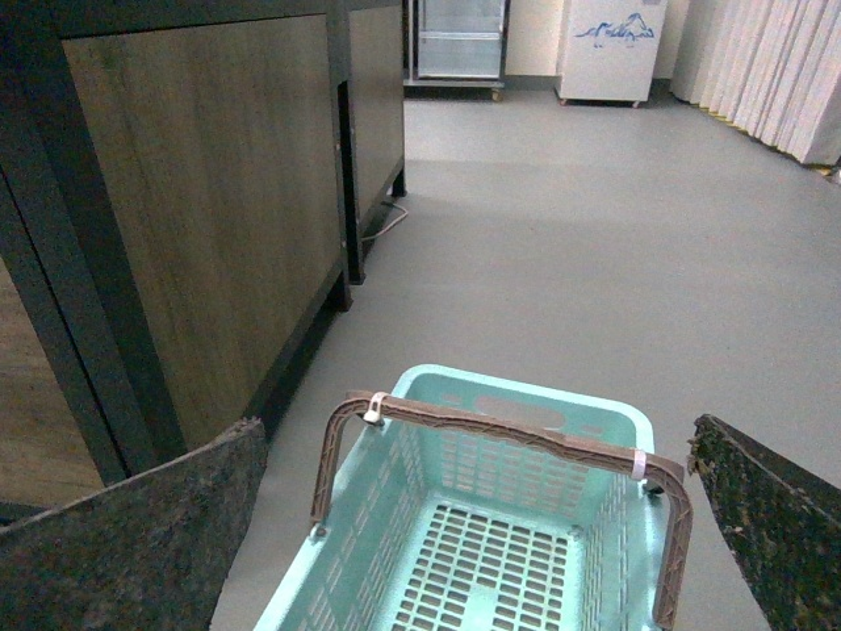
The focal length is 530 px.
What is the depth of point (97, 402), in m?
0.495
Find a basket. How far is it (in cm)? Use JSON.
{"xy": [460, 525], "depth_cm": 67.1}
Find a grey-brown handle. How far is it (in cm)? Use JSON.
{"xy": [597, 454], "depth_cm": 38.2}
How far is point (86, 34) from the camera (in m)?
0.387
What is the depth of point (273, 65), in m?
0.718
